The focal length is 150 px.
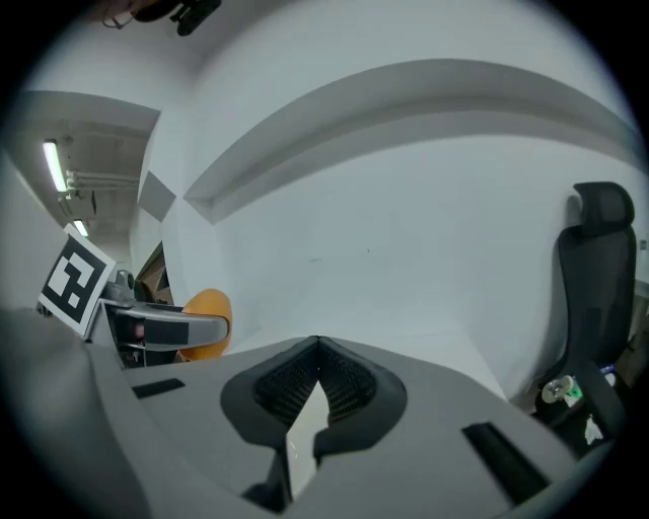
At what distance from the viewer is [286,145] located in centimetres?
47.4

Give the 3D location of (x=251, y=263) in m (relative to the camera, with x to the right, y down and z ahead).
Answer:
(-0.309, 0.014, 0.616)

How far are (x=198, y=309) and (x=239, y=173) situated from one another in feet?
2.132

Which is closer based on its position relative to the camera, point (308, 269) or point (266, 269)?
point (308, 269)

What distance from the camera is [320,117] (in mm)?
367

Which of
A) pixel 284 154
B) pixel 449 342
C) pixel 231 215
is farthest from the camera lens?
pixel 231 215

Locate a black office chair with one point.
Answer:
(598,294)

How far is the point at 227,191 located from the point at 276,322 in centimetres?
65.2

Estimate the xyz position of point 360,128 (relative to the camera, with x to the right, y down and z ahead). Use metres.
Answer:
(0.111, -0.406, 0.380)

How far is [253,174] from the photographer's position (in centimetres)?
55.4

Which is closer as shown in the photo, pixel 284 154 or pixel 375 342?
pixel 375 342

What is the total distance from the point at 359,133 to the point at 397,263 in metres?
0.409

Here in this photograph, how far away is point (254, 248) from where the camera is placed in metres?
0.602

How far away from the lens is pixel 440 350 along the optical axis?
1.022 feet

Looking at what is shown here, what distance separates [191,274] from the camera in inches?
22.92

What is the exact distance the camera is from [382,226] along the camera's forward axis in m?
0.408

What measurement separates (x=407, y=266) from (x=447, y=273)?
0.389 feet

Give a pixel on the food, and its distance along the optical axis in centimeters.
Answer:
(207, 301), 14.7 centimeters

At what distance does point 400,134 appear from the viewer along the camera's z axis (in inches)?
13.50
